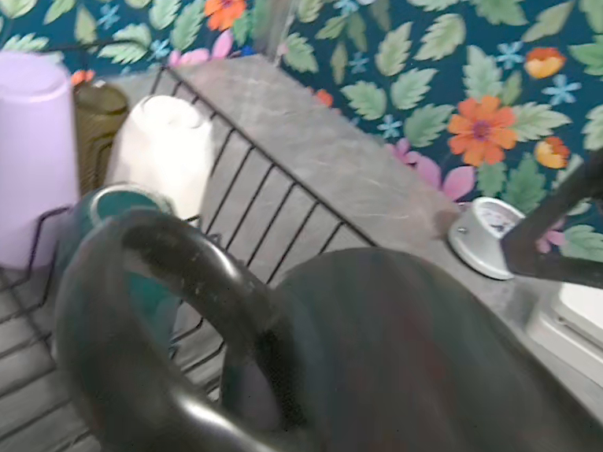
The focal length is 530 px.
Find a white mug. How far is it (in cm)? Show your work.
Position in the image: (164, 152)
Edge pixels: (115, 138), (212, 167)
Size in pixels = sqrt((212 - 115)^2 + (167 - 138)^2) = 101 px
Actual size ≈ 7.4 cm
Depth = focal length * actual size / size in pixels = 530 * 7.4 / 101 = 38.8 cm
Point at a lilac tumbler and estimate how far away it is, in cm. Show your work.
Position in the image: (23, 152)
Edge pixels: (20, 269), (28, 54)
Size in pixels = sqrt((28 - 20)^2 + (269 - 54)^2) = 215 px
Actual size ≈ 14.4 cm
Depth = focal length * actual size / size in pixels = 530 * 14.4 / 215 = 35.5 cm
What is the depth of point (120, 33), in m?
0.702
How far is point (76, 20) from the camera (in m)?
0.651
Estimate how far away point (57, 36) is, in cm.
64.6
